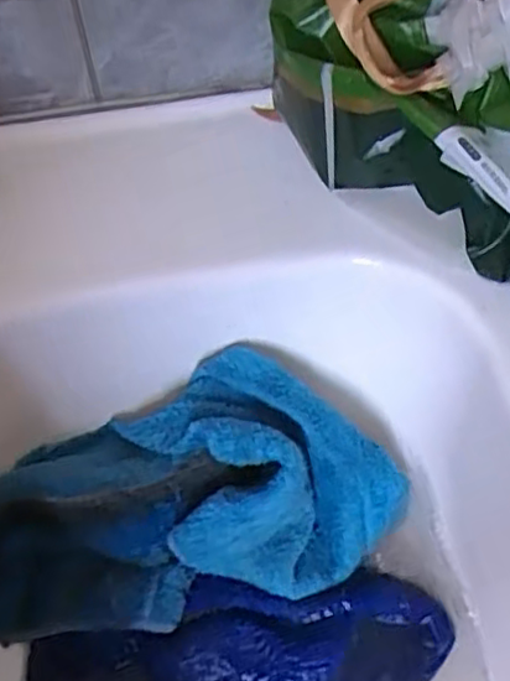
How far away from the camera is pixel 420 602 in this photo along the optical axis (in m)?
0.393

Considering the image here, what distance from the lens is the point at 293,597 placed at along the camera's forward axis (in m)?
0.386

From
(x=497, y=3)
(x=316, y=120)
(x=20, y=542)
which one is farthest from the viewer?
(x=20, y=542)

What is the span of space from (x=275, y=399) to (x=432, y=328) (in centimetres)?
8.5

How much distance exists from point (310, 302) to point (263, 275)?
0.028 m

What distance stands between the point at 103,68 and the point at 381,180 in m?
0.161

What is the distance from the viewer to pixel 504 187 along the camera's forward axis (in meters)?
0.299

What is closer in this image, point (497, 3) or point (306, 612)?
point (497, 3)

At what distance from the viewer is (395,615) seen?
1.280ft

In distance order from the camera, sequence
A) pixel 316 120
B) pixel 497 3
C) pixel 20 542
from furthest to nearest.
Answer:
1. pixel 20 542
2. pixel 316 120
3. pixel 497 3

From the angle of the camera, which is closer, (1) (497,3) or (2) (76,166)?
(1) (497,3)

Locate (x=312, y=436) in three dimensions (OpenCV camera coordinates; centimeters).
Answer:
(2.9, 4.7, 38.5)

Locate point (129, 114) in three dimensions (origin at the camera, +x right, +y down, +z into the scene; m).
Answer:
(-0.070, -0.125, 0.419)

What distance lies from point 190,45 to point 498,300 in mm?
208

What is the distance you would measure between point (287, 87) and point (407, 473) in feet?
0.694

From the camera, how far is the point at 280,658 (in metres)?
0.381

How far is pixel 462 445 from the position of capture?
0.384m

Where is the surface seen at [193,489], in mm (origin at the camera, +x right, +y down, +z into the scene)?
(-29, 72, 385)

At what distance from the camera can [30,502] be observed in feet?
1.236

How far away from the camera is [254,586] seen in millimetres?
389

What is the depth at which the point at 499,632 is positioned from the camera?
378 millimetres

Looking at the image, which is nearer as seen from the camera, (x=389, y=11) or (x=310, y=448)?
(x=389, y=11)

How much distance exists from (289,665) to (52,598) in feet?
0.384
